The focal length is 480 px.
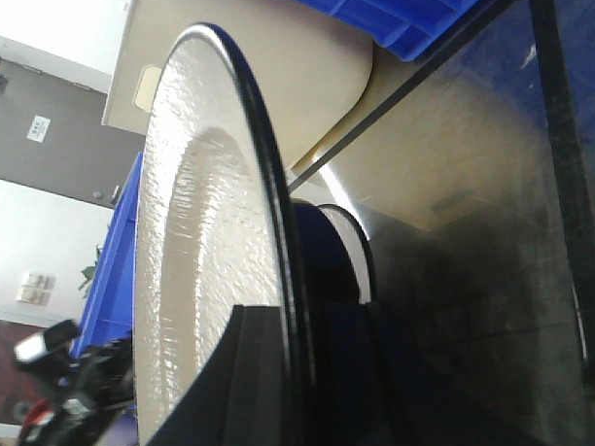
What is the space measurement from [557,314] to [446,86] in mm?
211

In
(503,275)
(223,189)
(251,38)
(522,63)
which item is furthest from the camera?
(251,38)

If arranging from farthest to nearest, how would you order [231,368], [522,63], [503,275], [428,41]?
[428,41] → [522,63] → [503,275] → [231,368]

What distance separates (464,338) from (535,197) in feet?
0.29

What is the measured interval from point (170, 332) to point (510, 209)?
0.20m

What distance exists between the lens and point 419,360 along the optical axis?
0.289 ft

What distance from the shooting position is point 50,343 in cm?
40.9

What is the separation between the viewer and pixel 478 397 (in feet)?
0.85

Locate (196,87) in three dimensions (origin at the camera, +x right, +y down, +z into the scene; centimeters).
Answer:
(-3.8, -5.2, 18.3)

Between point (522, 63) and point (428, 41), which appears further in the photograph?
point (428, 41)

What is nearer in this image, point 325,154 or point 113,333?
point 325,154

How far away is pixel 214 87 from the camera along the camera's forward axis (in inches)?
6.75

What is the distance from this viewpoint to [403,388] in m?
0.08

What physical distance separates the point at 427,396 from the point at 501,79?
294 mm

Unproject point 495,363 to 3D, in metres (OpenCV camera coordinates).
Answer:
(0.104, 0.074, 0.255)

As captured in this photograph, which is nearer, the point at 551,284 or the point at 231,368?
the point at 231,368

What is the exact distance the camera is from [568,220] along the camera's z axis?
9.48 inches

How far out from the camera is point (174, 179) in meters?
0.23

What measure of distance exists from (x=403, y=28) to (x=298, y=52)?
12.6 cm

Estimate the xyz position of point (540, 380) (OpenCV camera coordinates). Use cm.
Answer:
(11.5, 7.5, 23.0)

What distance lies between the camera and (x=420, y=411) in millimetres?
73

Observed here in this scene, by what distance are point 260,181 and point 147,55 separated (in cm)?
41.3

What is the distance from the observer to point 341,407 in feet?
0.27
